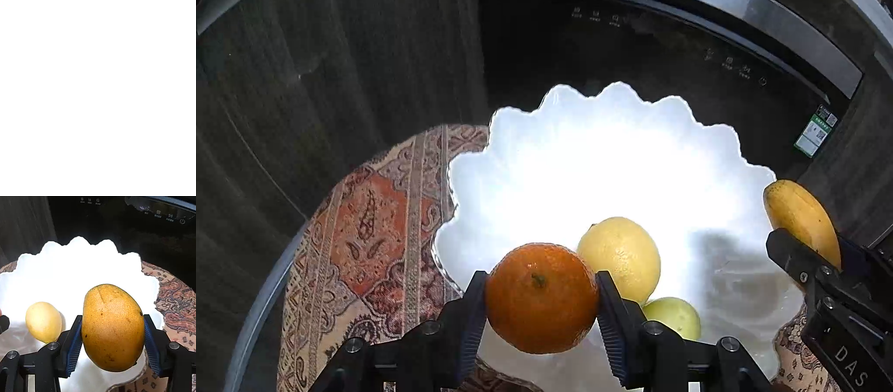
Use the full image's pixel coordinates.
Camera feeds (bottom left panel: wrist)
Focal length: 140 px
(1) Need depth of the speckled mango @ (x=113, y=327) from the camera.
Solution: around 0.089 meters
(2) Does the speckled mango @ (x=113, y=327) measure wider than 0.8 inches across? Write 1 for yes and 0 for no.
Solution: 1
